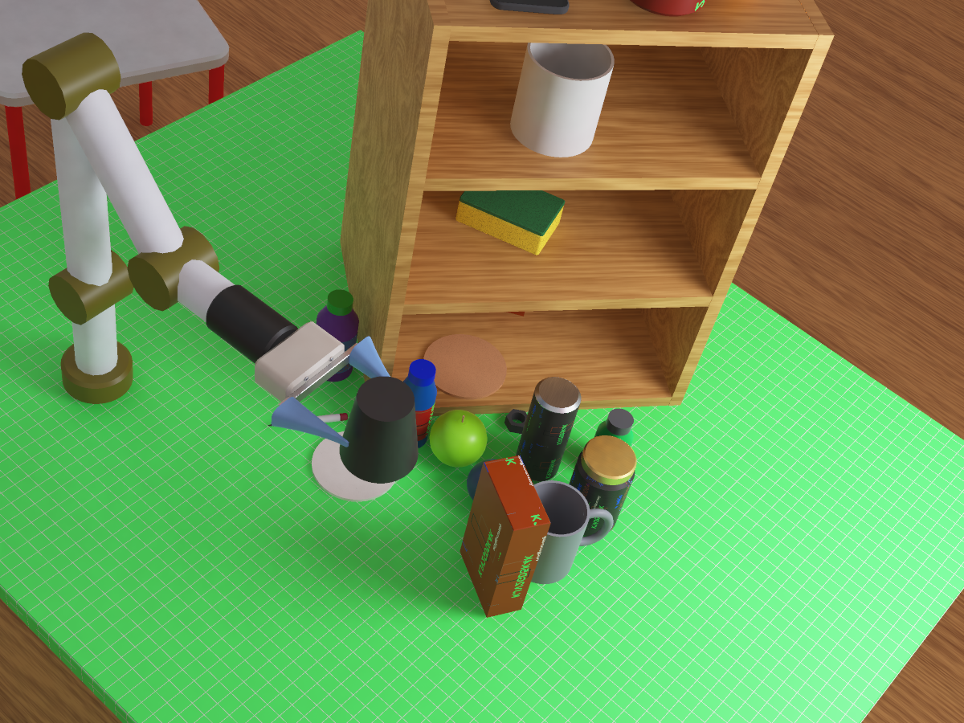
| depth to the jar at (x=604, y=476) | 1.5 meters. |
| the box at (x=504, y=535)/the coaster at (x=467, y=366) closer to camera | The box. |
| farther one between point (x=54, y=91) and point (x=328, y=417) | Point (x=328, y=417). |
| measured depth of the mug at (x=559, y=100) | 1.4 meters. |
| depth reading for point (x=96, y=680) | 1.4 meters. |
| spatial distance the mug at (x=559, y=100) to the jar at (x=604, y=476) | 0.4 meters. |
